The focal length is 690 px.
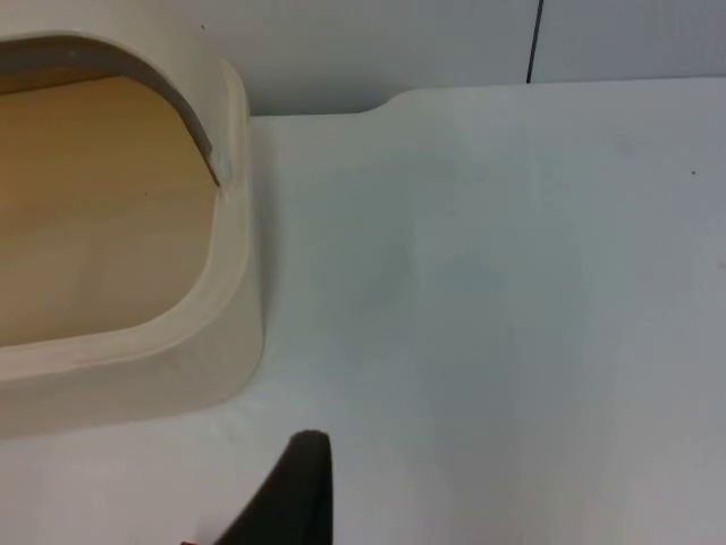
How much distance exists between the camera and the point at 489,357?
1.722 ft

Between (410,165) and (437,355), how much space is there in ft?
0.64

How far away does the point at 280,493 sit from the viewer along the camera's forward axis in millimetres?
92

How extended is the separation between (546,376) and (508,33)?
1.015 ft

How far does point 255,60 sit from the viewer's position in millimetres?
651

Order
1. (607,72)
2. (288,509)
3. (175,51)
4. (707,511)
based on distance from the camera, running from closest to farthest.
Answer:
1. (288,509)
2. (175,51)
3. (707,511)
4. (607,72)

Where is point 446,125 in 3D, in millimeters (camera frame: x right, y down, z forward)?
(79, -157, 651)

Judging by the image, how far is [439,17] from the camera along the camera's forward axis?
1.979 feet

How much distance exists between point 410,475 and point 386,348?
100 millimetres

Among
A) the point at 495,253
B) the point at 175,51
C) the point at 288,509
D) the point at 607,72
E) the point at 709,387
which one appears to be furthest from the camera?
the point at 607,72

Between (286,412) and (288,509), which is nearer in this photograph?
(288,509)

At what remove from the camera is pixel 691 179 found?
1.946 ft

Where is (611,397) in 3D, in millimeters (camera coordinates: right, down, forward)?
(180, 76, 500)

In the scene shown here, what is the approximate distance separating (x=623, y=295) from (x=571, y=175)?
125 millimetres

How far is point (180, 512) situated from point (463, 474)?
7.83 inches

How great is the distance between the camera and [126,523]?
48.6 centimetres

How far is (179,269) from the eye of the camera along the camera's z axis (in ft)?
1.89

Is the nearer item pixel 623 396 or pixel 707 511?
pixel 707 511

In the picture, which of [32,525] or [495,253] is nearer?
[32,525]

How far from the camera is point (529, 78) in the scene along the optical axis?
0.67 m

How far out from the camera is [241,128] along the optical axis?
0.49 m

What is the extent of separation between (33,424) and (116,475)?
68mm

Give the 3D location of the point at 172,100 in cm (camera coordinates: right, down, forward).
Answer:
(-10.9, -11.1, 40.1)
